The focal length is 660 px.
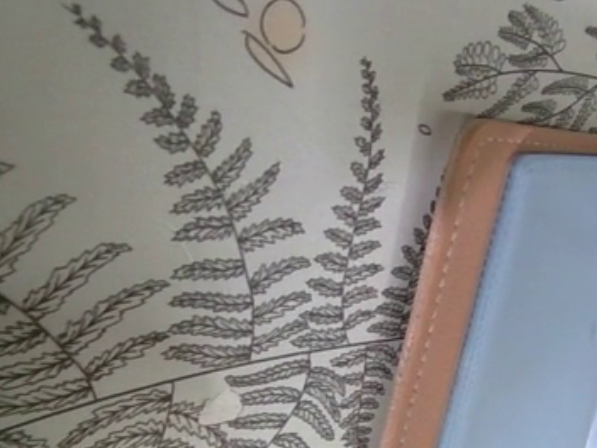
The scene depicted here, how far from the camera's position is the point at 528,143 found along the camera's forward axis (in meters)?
0.118

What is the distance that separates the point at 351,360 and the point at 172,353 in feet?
0.121

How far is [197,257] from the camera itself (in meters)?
0.094

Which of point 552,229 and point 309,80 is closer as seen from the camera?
point 309,80

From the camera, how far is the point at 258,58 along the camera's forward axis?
0.091 m

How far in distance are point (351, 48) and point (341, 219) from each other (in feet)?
0.087

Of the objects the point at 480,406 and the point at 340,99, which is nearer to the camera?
the point at 340,99

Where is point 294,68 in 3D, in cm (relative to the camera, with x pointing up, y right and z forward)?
(2.2, 0.0, 9.5)

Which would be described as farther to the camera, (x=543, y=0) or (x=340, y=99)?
(x=543, y=0)

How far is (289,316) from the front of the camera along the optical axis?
107mm

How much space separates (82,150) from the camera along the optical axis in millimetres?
81

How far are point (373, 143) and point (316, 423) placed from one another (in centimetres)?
5.1

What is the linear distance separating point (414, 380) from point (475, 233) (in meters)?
0.030

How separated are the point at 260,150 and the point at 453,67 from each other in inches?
1.57

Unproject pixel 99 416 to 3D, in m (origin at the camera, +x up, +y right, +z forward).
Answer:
(-0.027, -0.028, 0.091)

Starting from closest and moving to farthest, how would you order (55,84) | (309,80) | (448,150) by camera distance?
(55,84) < (309,80) < (448,150)

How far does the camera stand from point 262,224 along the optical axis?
3.90 inches

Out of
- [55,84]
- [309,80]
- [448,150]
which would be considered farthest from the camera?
[448,150]

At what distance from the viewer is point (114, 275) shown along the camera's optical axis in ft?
0.286

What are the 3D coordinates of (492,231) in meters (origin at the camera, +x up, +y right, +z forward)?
(-0.001, 0.035, 0.117)

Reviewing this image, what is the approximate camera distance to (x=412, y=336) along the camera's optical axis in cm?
12.0

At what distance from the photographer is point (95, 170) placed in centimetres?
8.2
